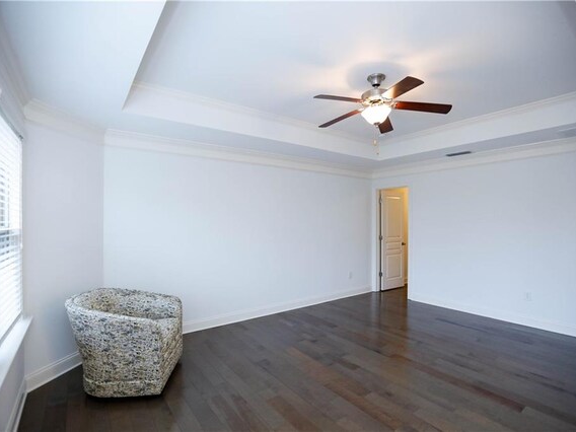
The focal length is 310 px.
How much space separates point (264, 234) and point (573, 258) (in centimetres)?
428

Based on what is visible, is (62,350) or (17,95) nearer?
(17,95)

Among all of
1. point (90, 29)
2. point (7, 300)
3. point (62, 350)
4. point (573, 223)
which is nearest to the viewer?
point (90, 29)

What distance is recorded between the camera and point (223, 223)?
14.9 ft

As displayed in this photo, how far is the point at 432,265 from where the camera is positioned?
18.1ft

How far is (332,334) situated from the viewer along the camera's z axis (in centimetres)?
410

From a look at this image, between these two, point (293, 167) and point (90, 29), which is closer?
point (90, 29)

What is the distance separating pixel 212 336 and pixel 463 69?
408 cm

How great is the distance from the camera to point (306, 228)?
18.0 feet

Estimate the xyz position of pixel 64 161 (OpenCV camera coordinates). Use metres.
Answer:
(-2.25, -0.55, 3.19)

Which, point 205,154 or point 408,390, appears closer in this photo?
point 408,390

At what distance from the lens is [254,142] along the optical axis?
415 centimetres

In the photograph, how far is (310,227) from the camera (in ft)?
18.2

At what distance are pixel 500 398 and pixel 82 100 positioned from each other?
447 centimetres

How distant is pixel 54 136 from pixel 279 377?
10.5 ft

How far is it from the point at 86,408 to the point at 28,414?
0.39 m

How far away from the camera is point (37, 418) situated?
241cm

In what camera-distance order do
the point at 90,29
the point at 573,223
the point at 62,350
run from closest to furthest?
1. the point at 90,29
2. the point at 62,350
3. the point at 573,223

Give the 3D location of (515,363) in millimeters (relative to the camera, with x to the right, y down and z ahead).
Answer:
(2420, 1565, 3179)

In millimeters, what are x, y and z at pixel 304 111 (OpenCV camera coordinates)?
(210, -1283, 3754)

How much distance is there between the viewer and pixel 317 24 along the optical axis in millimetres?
2134

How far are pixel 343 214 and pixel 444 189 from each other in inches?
73.5

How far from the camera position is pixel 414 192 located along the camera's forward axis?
5.75 m
